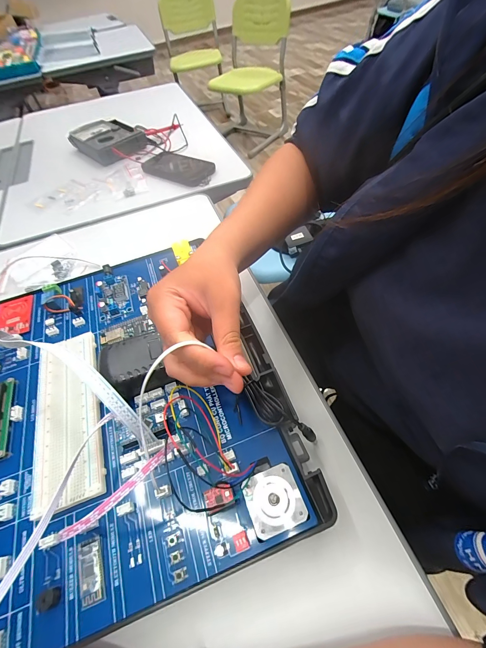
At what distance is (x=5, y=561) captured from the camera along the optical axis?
205 mm

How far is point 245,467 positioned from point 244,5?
1.99m

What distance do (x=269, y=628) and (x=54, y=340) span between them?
33.2 centimetres

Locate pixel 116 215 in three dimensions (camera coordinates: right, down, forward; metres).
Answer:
(-0.231, -0.197, 0.516)

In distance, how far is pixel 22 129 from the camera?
31.22 inches

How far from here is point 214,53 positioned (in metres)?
1.79

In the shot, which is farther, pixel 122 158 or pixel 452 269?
pixel 122 158

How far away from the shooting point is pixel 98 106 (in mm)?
888

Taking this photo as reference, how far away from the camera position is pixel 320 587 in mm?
218

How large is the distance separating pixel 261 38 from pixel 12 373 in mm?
2195

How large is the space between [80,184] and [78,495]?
597 millimetres

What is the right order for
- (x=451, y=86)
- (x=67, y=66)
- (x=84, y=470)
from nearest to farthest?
(x=451, y=86)
(x=84, y=470)
(x=67, y=66)

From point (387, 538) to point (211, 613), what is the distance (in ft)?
0.49

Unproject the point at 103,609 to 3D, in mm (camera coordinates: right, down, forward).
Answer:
(-93, 192, 190)

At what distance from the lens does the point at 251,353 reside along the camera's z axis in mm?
308

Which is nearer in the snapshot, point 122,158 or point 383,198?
point 383,198

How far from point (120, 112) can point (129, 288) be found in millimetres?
930

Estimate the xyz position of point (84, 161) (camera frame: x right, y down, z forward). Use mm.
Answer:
(-360, -371, 645)

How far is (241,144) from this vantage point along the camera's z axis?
6.158ft

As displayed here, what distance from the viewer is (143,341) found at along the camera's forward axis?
27.3 centimetres

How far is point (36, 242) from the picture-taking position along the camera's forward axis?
49.0 centimetres

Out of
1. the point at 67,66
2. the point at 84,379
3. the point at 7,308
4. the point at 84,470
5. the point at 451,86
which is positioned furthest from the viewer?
the point at 67,66
